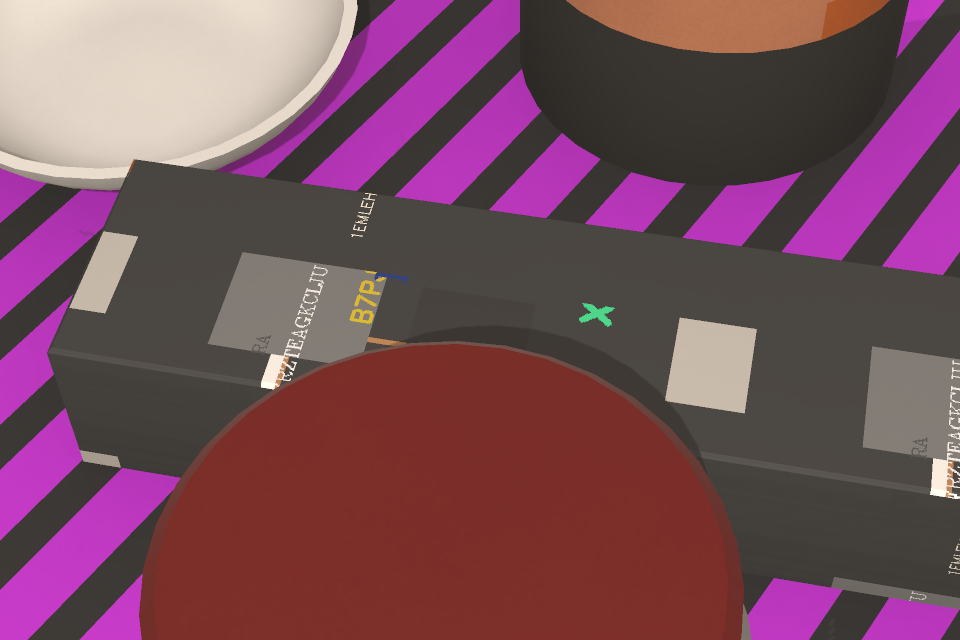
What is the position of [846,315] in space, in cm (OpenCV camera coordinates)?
(6.7, -0.1, 33.0)

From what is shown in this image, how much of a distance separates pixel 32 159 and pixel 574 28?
12.2cm

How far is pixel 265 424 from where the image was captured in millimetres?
222

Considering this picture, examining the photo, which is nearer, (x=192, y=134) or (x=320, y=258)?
(x=320, y=258)

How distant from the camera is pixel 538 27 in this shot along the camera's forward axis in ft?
1.306

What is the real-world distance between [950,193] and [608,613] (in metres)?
0.221

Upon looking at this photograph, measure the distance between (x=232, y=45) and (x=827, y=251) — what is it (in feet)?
0.483

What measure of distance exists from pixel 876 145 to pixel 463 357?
20.6cm

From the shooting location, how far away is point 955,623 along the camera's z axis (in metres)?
0.332

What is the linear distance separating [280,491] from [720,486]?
0.122 m

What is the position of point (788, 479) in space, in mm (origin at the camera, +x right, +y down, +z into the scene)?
(53, 28, 312)

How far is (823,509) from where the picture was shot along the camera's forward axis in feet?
1.039

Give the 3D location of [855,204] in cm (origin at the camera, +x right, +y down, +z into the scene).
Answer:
(8.3, -2.5, 39.6)

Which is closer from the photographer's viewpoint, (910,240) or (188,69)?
(910,240)

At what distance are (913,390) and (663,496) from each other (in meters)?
0.119

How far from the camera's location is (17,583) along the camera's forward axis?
0.341 meters

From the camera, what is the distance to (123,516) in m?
0.350

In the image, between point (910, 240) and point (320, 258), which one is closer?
point (320, 258)

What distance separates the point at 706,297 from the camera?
33.3cm

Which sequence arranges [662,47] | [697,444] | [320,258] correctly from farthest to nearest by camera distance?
[662,47] > [320,258] > [697,444]

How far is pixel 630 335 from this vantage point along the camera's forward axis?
328 mm

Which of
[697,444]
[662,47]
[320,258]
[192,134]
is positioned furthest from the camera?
[192,134]

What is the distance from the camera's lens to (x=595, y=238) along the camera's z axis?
34.3 cm
